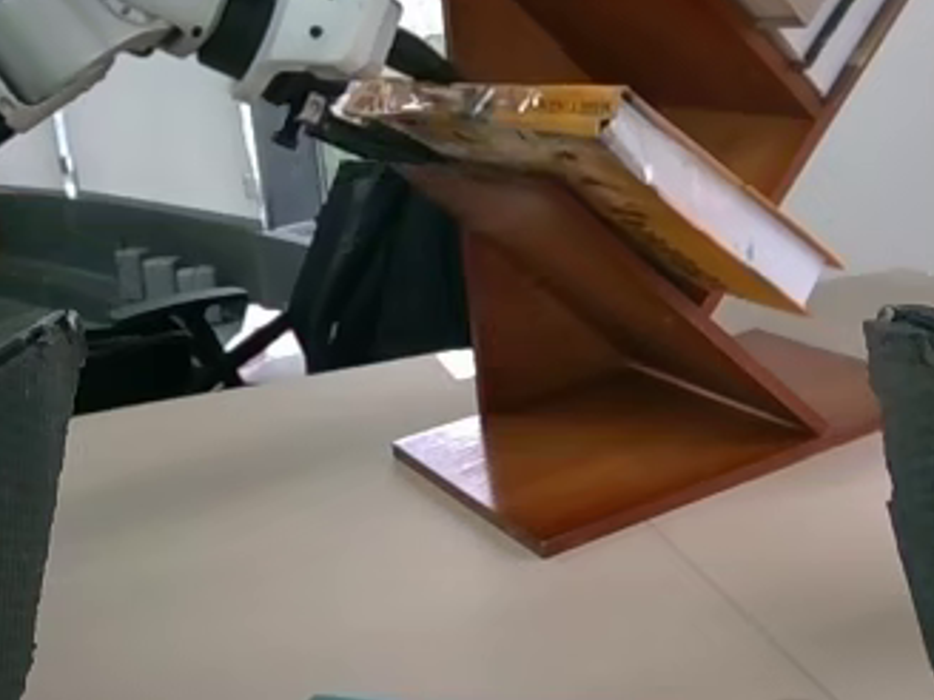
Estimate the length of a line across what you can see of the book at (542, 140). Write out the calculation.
Physical size ≈ 19.7 cm
Endpoints: (387, 80), (830, 253)
Size in the image = √((830 − 387)² + (253 − 80)²) = 476 px
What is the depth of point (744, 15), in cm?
46.0
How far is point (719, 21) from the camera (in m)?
0.461
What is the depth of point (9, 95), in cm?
47.4
